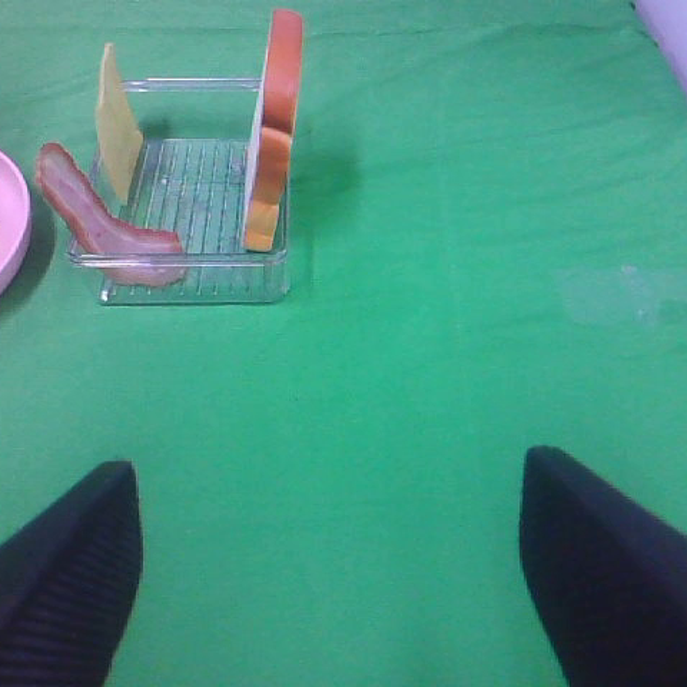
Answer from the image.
the bacon strip seen at (100, 232) distance (gripper tips): 0.364m
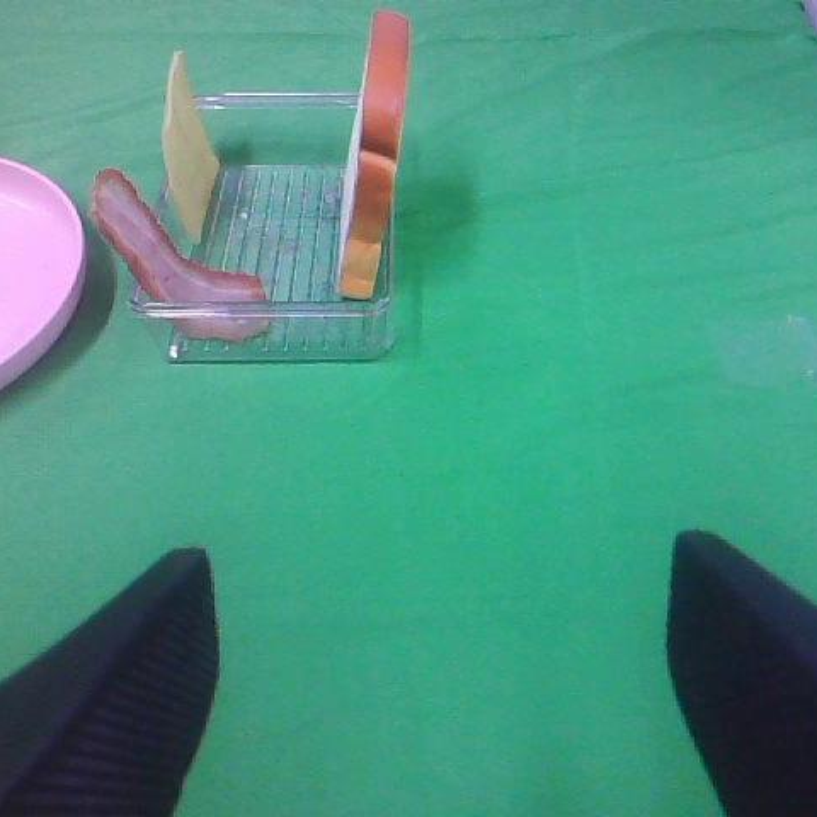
the bacon strip seen at (172, 279) distance (gripper tips): 0.365m
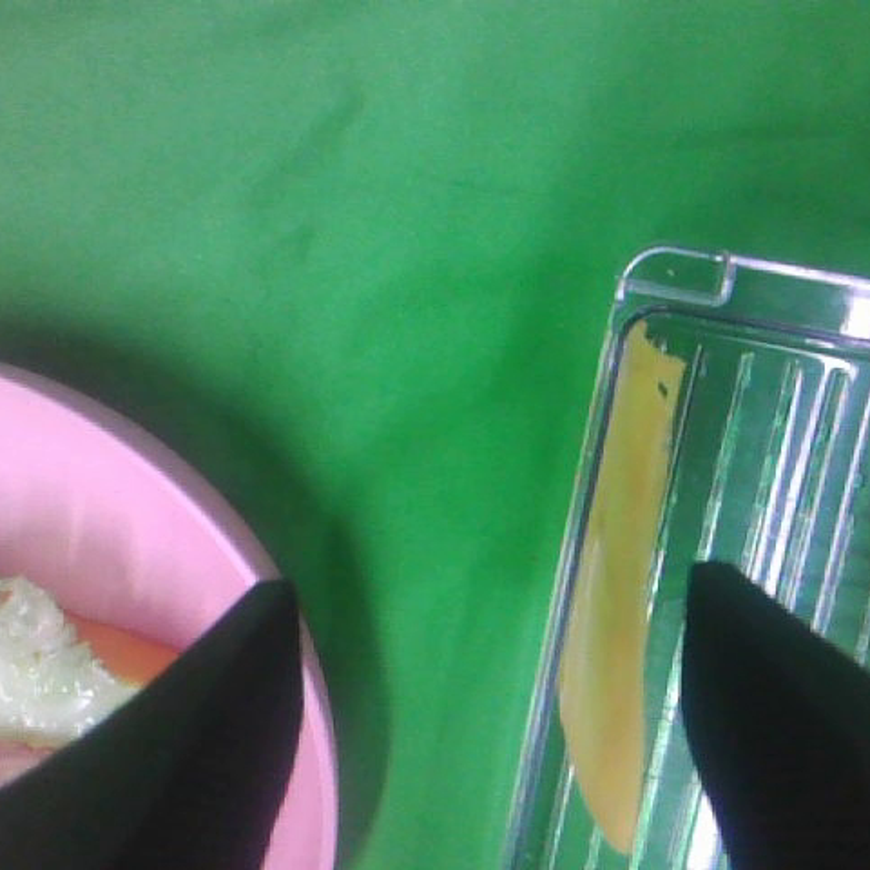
the round pink plate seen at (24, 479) distance (gripper tips): 0.158m
